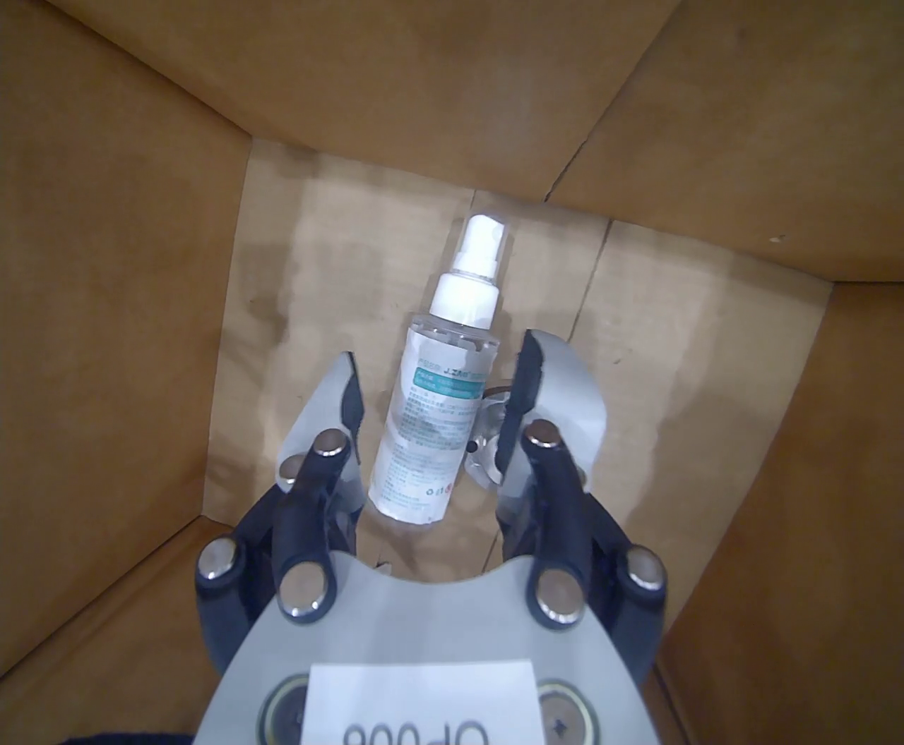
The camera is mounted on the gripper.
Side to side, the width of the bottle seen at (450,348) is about 4 cm.
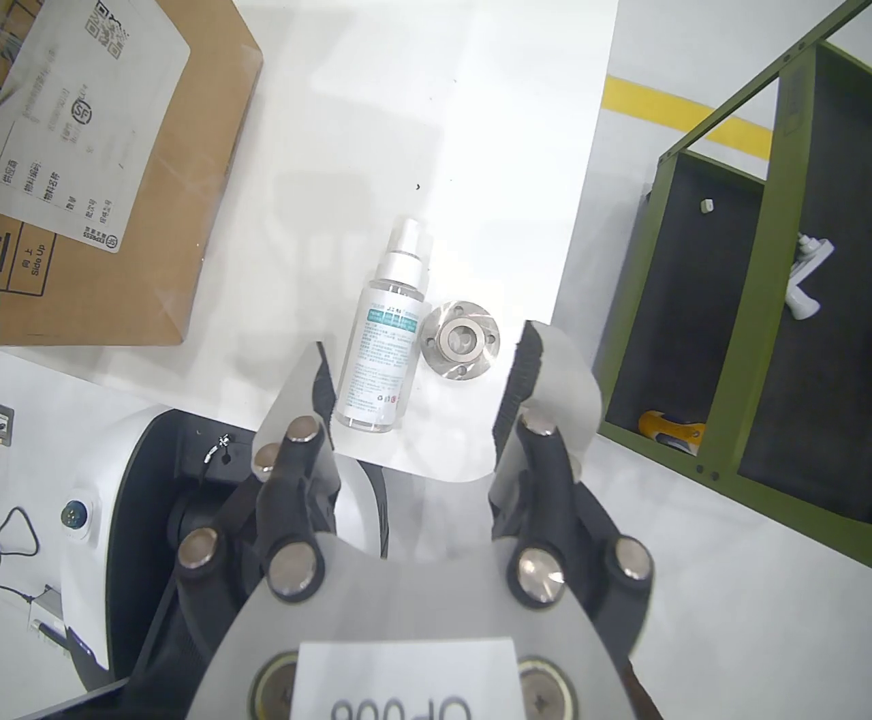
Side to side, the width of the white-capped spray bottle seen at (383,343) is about 4 cm.
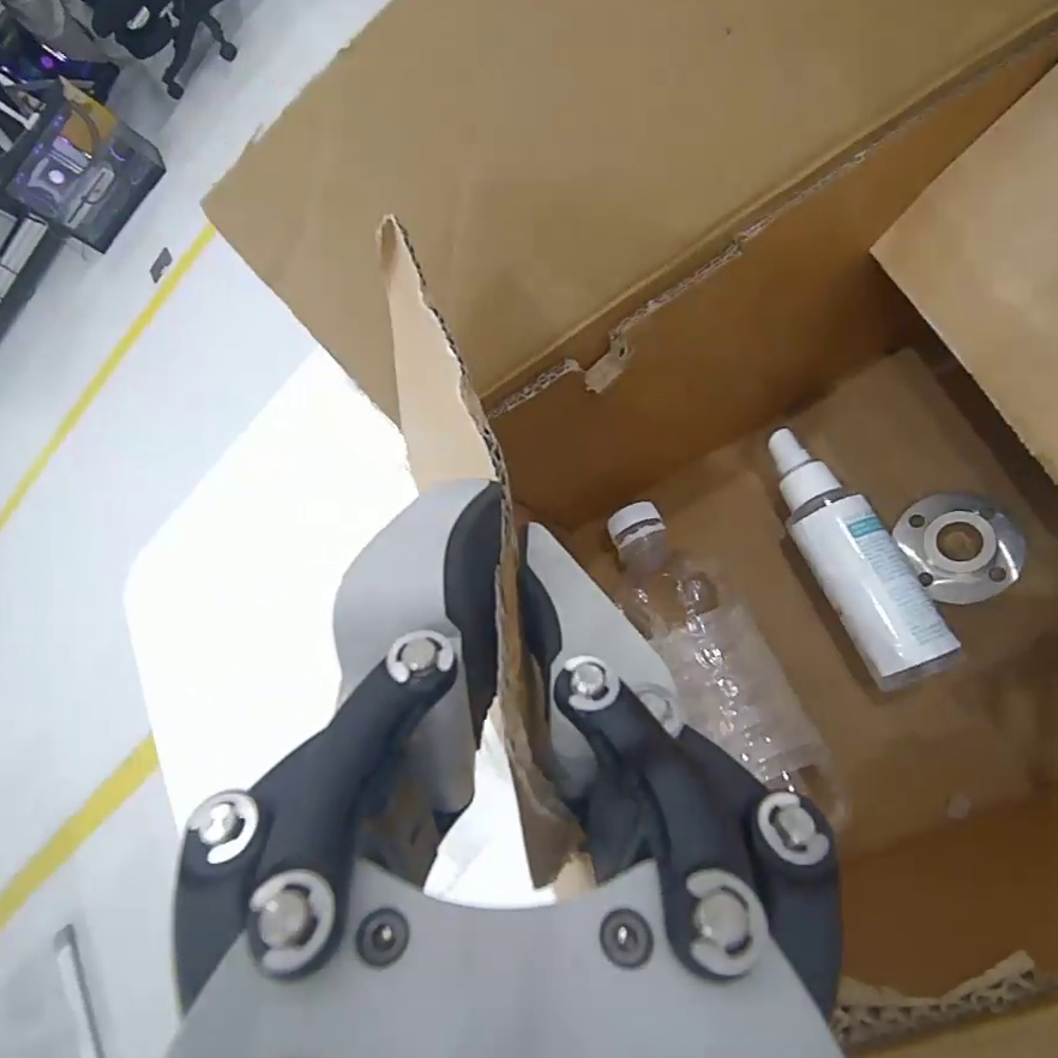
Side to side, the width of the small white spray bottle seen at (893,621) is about 4 cm.
